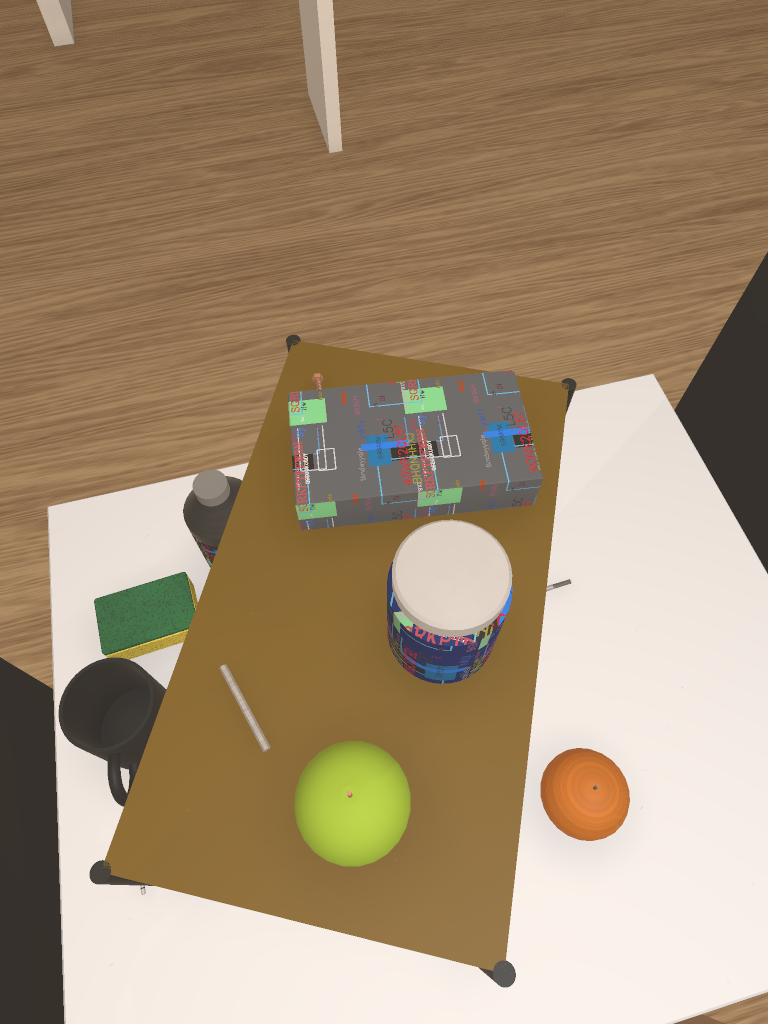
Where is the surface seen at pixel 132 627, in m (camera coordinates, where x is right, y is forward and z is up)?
(-0.235, 0.650, -0.108)

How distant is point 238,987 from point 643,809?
362 mm

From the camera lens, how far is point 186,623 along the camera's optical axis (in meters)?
0.652

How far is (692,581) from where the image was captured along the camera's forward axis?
2.310ft

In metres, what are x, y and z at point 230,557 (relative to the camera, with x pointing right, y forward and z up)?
(-0.110, 0.498, -0.033)

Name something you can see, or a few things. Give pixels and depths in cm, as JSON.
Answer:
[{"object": "sponge", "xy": [146, 616], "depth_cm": 65.6}, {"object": "box", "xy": [411, 450], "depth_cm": 49.4}]

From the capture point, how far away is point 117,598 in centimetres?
66.4

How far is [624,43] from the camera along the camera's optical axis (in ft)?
8.441

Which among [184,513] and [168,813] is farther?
[184,513]

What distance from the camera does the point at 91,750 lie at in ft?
1.784

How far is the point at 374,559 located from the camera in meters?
0.496

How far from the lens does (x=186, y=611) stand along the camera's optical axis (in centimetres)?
65.8

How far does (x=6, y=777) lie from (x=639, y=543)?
0.927 metres

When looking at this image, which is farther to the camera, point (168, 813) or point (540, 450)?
point (540, 450)

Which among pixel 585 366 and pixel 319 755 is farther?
pixel 585 366

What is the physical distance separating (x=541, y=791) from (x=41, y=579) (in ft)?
4.373

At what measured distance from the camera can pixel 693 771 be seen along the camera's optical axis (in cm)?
61.7

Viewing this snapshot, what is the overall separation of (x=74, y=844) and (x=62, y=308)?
1.732 metres
